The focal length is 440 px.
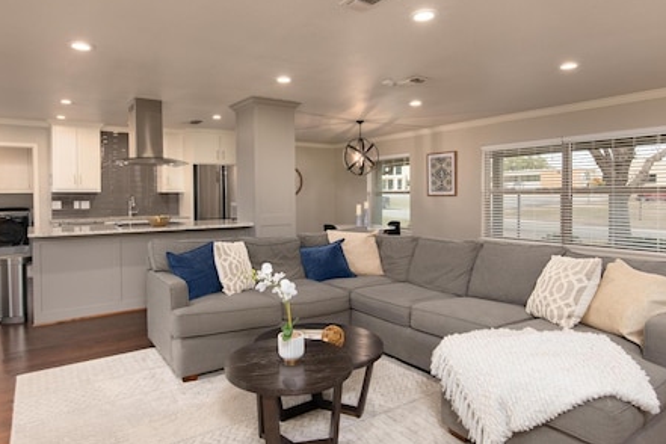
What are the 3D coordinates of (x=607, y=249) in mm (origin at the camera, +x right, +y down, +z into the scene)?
(3328, 328, 5595)

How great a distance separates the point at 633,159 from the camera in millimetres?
5378

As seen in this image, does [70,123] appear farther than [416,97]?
Yes

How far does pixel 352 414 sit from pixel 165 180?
5888 mm

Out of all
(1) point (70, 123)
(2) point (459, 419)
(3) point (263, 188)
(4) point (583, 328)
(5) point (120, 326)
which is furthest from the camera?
(1) point (70, 123)

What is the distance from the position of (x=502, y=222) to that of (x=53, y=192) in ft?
22.4

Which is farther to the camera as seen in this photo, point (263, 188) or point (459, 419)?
point (263, 188)

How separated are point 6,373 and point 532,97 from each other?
5825 millimetres

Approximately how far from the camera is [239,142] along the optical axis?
5.35 meters

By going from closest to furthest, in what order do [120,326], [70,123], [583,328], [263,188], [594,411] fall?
[594,411] < [583,328] < [120,326] < [263,188] < [70,123]

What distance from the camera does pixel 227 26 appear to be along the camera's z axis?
2.91m

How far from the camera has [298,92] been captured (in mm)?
4839

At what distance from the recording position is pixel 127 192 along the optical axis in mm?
7209

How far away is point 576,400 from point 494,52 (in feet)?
8.97

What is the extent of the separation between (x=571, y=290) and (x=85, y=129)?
6.71 meters

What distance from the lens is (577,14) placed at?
2.85 m

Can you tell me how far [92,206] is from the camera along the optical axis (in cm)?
691

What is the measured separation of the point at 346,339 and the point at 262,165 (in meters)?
2.94

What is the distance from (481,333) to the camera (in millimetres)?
2474

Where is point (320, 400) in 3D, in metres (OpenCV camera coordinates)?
(-0.08, 1.05, 2.63)

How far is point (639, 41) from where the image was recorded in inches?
133

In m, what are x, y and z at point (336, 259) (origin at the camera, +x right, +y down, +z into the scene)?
(0.02, 0.34, 4.14)

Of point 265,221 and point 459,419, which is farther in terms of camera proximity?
point 265,221
